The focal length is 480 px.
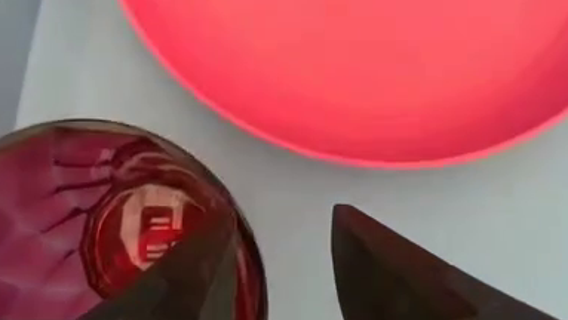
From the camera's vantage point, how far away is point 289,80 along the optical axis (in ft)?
0.722

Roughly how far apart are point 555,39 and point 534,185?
7.0 centimetres

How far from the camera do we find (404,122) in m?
0.221

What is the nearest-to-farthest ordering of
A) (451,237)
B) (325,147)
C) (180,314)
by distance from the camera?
1. (180,314)
2. (325,147)
3. (451,237)

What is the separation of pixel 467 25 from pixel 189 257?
205 mm

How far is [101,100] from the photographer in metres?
0.226

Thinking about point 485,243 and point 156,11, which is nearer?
point 156,11

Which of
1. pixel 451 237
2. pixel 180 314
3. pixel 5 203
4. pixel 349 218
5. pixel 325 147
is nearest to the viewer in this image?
pixel 180 314

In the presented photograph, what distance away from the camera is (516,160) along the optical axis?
0.247m

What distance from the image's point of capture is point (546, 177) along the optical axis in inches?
9.80

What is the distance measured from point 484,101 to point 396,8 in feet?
0.196

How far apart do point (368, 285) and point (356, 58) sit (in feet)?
0.531

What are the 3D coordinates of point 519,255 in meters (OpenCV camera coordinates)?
(0.114, 0.046, 0.247)

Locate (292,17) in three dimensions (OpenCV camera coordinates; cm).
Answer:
(0.4, -6.8, 22.8)

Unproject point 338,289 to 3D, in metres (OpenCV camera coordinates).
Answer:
(0.011, 0.027, 0.101)

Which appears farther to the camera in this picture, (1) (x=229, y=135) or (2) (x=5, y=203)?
(1) (x=229, y=135)

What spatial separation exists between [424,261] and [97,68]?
19.5 cm

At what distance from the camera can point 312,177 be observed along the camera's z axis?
234 millimetres

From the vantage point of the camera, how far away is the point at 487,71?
230 mm

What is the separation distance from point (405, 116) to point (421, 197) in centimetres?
4.4

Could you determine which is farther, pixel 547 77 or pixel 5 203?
pixel 547 77

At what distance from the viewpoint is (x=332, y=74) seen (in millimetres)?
226

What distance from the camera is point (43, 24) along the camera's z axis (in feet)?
0.728
